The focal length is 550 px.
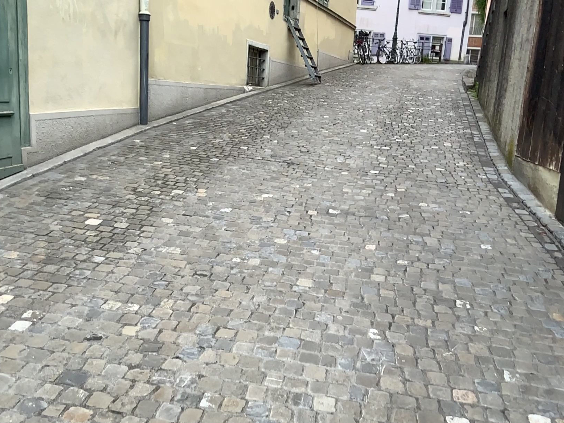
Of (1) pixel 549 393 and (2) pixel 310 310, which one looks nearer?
(1) pixel 549 393

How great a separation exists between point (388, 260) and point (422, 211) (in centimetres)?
118

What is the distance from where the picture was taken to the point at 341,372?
8.36 ft

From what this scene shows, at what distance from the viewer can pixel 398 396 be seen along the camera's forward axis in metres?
2.41

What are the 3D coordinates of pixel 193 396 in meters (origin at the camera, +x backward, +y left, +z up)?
(-2.31, 0.37, -0.77)

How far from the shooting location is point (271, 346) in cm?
270

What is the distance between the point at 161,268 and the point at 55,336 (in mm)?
897

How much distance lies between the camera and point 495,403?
2400mm

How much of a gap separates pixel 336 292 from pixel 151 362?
1.23 metres

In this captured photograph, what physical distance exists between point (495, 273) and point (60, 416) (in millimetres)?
2808

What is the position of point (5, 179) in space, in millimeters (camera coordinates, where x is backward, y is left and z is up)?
(-4898, 2467, 281)

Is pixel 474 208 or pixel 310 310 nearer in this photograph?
pixel 310 310

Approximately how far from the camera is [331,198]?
16.4ft

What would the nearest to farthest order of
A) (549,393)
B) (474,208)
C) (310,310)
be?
(549,393) < (310,310) < (474,208)

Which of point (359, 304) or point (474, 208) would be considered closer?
point (359, 304)

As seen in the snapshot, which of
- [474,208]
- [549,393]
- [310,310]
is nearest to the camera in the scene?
[549,393]

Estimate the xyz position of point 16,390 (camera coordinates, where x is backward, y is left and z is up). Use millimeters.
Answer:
(-2240, 1081, -729)

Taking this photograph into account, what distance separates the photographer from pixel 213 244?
3.85m

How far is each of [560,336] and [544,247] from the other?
145 centimetres

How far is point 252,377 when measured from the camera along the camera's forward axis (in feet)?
8.08

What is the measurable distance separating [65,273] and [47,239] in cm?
57

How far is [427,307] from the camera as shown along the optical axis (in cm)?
320

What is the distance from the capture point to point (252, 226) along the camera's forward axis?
4228mm
